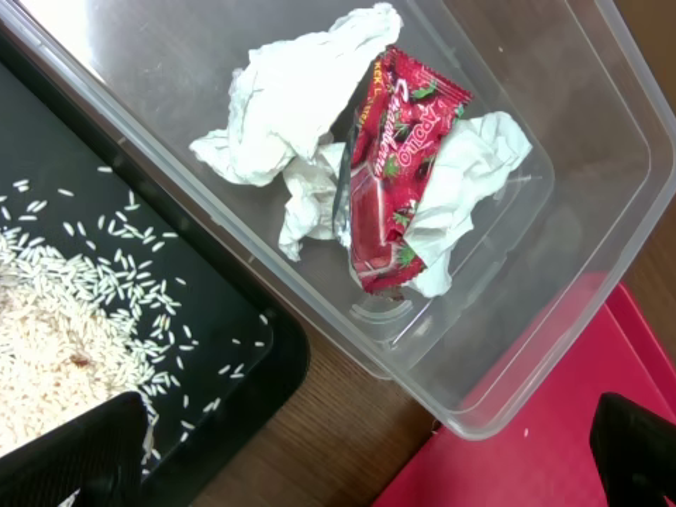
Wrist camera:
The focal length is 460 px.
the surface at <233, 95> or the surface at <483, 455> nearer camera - the surface at <233, 95>
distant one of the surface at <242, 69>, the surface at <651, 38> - the surface at <651, 38>
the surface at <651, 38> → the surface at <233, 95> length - 33.4cm
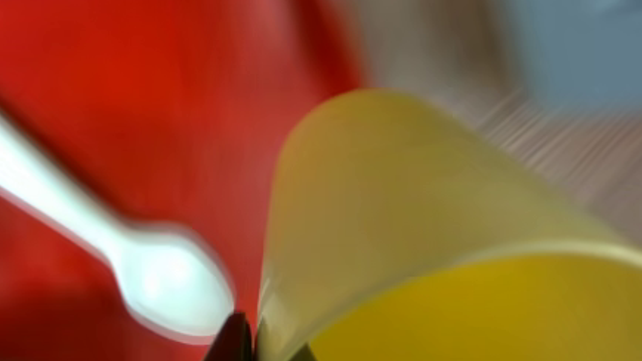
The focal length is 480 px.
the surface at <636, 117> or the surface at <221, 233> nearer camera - the surface at <221, 233>
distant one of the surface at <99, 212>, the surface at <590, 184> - the surface at <590, 184>
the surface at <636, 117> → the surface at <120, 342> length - 45.4cm
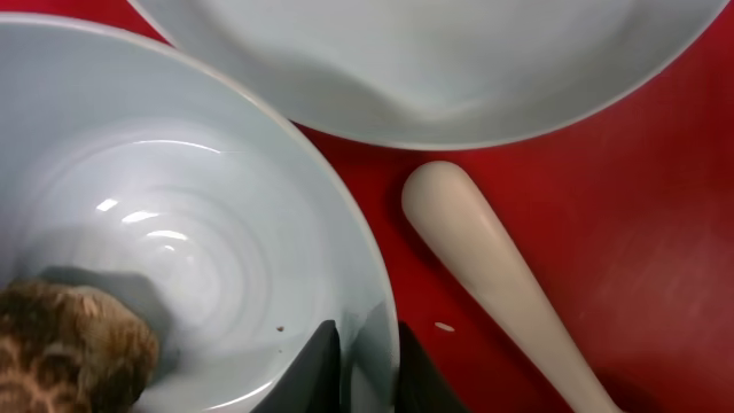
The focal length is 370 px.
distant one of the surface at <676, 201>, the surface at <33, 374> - the surface at <676, 201>
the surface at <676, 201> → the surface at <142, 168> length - 16.9cm
